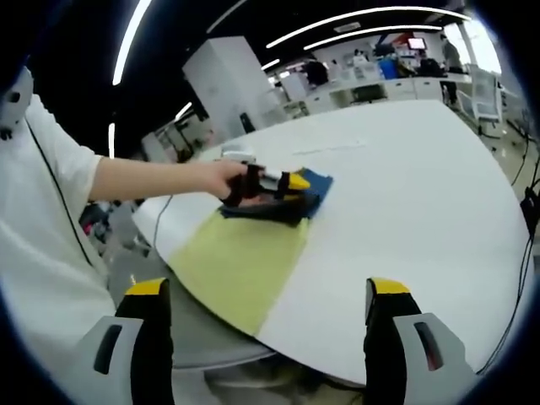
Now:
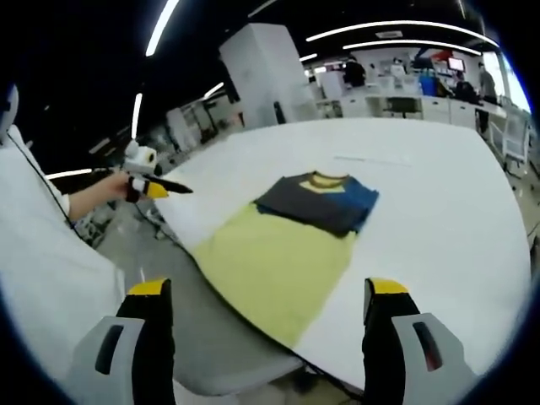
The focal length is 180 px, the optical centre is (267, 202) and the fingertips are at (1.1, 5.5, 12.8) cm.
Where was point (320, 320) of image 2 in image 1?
[281, 308]
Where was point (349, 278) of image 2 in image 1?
[309, 265]
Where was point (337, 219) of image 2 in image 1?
[295, 211]
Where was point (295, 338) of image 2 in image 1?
[258, 328]
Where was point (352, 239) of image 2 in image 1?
[310, 227]
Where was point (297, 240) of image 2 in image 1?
[261, 237]
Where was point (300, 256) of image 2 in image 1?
[262, 250]
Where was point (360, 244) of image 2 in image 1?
[320, 232]
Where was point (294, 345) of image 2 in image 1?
[258, 334]
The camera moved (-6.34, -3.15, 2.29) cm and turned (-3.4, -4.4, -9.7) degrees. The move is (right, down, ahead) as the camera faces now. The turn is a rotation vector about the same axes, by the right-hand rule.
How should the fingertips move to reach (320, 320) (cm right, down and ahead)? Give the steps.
Same point in image 1: (281, 308)
Lens distortion: too large to triangulate
Estimated depth ~ 22.0 cm
Right of the camera ~ 8.0 cm
Down from the camera ~ 17.7 cm
From the fingertips = (right, down, depth) - fingertips = (8.0, 17.7, 22.0) - (1.1, 5.5, 12.8) = (6.9, 12.2, 9.2) cm
Is that point where the fingertips would close? no
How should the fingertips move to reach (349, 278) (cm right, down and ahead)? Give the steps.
Same point in image 1: (309, 265)
Lens distortion: too large to triangulate
Estimated depth ~ 25.8 cm
Right of the camera ~ 13.8 cm
Down from the camera ~ 12.7 cm
From the fingertips = (right, down, depth) - fingertips = (13.8, 12.7, 25.8) - (1.1, 5.5, 12.8) = (12.7, 7.2, 13.0) cm
Is that point where the fingertips would close? no
